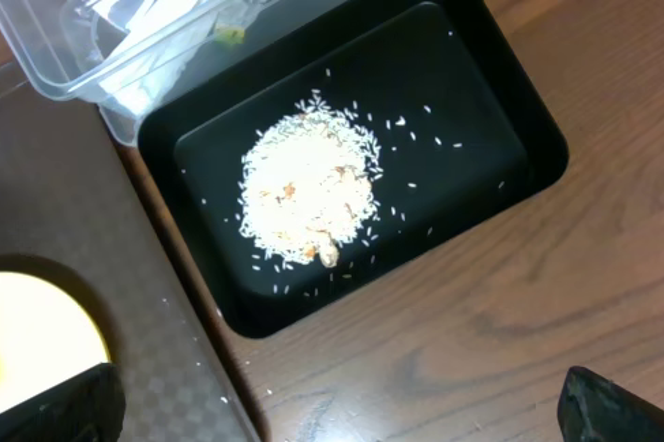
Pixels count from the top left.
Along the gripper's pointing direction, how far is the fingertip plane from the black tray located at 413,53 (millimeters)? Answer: Still 311 millimeters.
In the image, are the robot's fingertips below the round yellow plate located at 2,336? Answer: Yes.
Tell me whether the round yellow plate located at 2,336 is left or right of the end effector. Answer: For the round yellow plate located at 2,336, it's left.
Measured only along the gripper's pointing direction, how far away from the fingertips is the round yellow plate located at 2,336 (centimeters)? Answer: 22.5 centimeters or so.
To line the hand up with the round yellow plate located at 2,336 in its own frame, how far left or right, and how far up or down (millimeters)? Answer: The alignment correction needed for the round yellow plate located at 2,336 in the gripper's frame is 278 millimeters to the left and 150 millimeters down.
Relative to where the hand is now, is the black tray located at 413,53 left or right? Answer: Right for the black tray located at 413,53.
